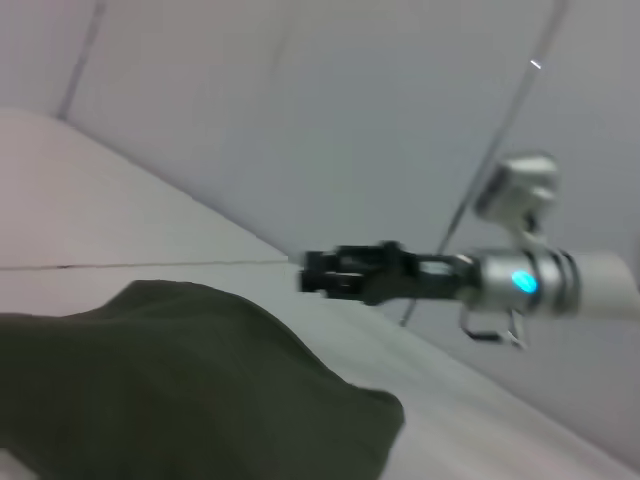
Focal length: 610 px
**Question:** Work out how far the spot at pixel column 529, row 415 is from the camera's viewpoint. Answer in mm. Just the number.
**Answer:** 761

**Question:** What's the distance from my viewpoint to the spot at pixel column 392, row 201 (mm)? Just the number.
**Answer:** 890

**Question:** What's the depth of the spot at pixel column 421, row 424 in this frame (mm)? Just the number.
**Answer:** 575

**Question:** How far is the spot at pixel column 529, row 415 from the spot at pixel column 562, row 334 (mm)? Just the number.
**Answer:** 115

